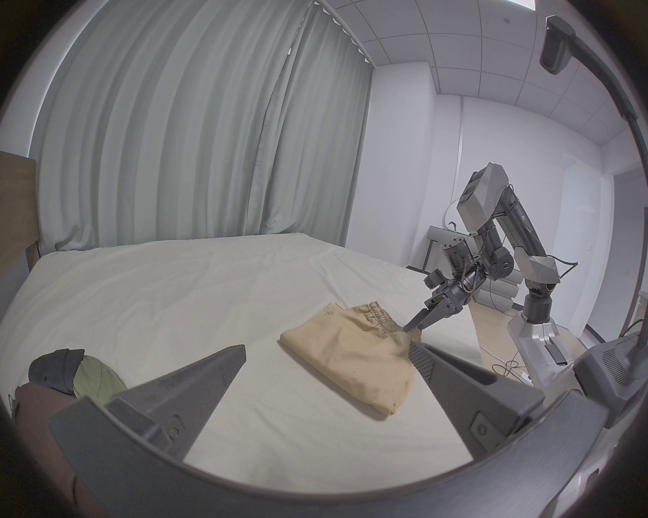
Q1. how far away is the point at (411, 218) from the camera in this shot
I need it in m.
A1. 1.943 m.

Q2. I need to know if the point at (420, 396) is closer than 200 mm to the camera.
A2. No.

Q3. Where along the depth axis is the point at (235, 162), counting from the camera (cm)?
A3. 102.2 cm.

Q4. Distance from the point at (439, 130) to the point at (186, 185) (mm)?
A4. 3164 mm.

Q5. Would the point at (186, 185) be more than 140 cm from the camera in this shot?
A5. No.

